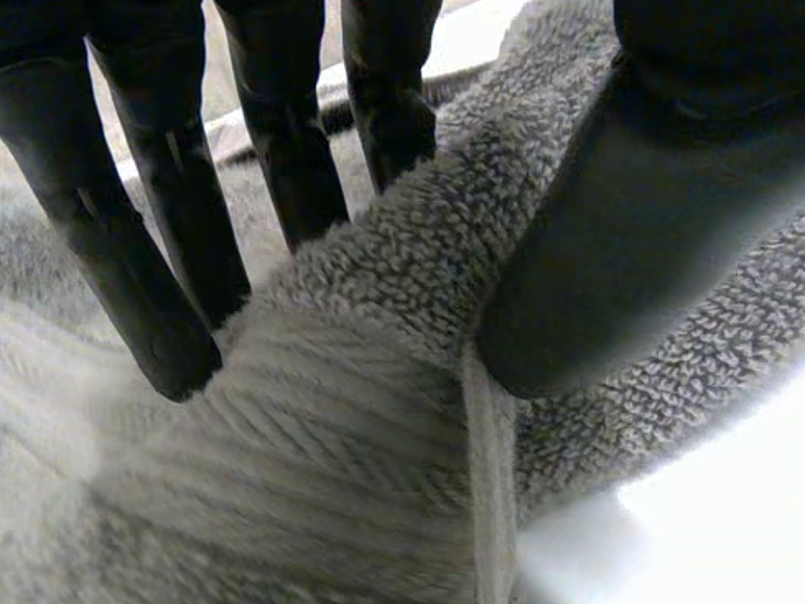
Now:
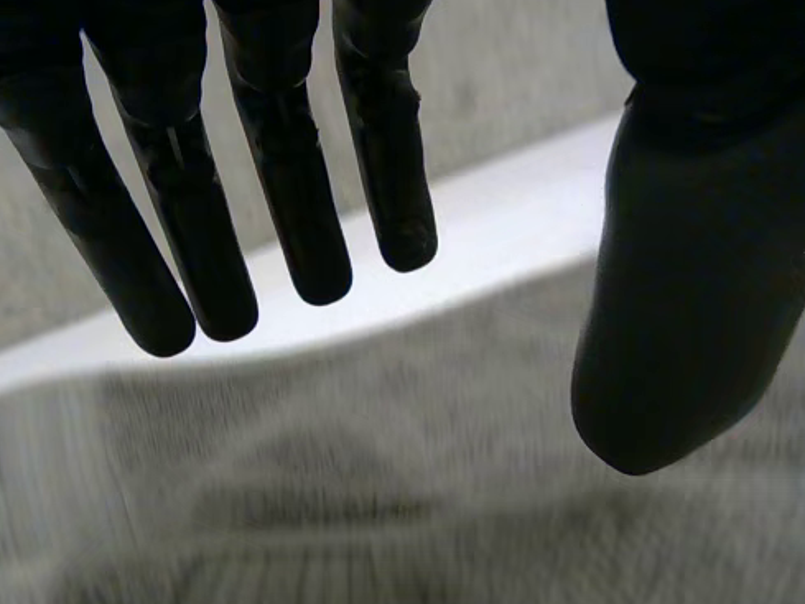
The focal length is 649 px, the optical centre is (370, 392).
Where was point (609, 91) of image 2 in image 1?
out of view
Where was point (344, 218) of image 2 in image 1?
hidden
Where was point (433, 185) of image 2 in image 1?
hidden
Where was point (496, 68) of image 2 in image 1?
out of view
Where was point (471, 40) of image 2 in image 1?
out of view
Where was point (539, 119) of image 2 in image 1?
out of view
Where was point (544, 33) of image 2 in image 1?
out of view
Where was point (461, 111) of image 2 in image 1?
out of view
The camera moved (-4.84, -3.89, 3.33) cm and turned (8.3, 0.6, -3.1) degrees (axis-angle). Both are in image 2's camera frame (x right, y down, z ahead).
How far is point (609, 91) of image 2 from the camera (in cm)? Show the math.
In image 1: out of view, so can't triangulate
Depth by eye: about 74.3 cm
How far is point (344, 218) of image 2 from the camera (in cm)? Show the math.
In image 1: hidden, so can't triangulate
Depth by eye: about 64.7 cm
